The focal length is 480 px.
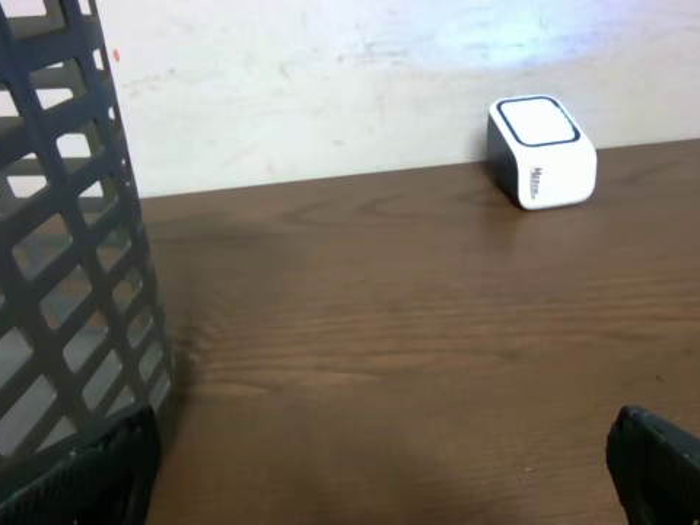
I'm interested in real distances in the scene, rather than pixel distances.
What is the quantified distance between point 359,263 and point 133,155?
331 mm

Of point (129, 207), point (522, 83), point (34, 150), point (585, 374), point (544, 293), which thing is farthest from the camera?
point (522, 83)

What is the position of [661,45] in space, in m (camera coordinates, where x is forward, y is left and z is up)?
(0.552, -0.382, 0.266)

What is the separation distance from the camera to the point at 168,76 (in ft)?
1.768

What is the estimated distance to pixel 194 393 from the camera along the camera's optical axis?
1.081ft

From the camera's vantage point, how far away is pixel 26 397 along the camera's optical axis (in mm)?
176

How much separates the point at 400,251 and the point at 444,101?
0.231 meters

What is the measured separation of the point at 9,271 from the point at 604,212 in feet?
1.645

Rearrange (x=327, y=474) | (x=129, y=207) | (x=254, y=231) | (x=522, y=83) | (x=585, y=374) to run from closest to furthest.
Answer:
(x=129, y=207)
(x=327, y=474)
(x=585, y=374)
(x=254, y=231)
(x=522, y=83)

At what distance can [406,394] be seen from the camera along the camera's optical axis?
0.310 metres

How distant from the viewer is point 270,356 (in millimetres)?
352

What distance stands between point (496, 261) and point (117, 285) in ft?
1.022

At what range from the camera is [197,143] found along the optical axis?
22.95 inches

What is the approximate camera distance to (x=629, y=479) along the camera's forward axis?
85 millimetres

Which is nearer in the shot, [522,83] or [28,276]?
[28,276]

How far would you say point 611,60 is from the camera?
1.833 ft

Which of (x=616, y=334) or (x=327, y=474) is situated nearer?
(x=327, y=474)

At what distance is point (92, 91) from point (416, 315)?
10.35 inches

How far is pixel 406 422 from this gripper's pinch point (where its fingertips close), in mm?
209

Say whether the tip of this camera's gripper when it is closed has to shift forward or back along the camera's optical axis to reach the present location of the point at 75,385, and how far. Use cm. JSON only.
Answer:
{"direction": "forward", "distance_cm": 9.5}

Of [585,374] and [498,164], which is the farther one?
[498,164]

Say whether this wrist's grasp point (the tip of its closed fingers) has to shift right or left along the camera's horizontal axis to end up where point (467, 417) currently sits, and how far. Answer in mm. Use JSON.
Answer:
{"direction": "right", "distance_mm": 68}

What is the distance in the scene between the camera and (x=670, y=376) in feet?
0.975

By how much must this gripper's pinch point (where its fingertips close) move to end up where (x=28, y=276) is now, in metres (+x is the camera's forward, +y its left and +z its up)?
(0.070, 0.113, 0.029)

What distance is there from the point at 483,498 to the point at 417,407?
6.9 cm

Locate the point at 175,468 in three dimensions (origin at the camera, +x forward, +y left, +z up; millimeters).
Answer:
(282, 101, -121)

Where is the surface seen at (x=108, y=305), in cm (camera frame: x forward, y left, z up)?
(20.9, 10.3, -1.9)
